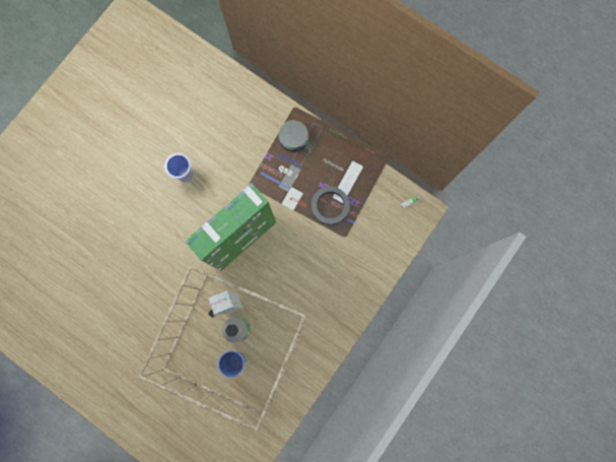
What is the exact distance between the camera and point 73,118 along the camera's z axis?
61.11 inches

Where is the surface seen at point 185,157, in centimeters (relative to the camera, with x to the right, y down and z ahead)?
(-32.8, -19.5, 144.8)

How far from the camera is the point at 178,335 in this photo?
1.444 m

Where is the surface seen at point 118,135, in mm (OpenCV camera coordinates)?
(-540, -271, 1543)

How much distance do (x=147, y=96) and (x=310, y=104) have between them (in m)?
1.073

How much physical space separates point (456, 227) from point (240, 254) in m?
1.256

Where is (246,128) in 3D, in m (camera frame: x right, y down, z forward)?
(-0.176, -0.292, 1.542)

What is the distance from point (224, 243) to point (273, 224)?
270 millimetres

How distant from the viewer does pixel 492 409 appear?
228.1cm

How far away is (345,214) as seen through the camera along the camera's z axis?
1.473 m

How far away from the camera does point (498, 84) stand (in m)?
1.452

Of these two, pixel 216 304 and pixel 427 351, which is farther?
pixel 427 351

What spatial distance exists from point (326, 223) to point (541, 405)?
1443 mm

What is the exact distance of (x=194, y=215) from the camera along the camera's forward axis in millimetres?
1504

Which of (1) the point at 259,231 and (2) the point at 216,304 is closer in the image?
(2) the point at 216,304

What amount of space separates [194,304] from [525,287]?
60.78 inches

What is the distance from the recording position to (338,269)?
147.6 cm

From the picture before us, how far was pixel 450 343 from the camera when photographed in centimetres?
132.5

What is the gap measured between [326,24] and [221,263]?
0.890 m

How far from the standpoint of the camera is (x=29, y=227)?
1503 mm
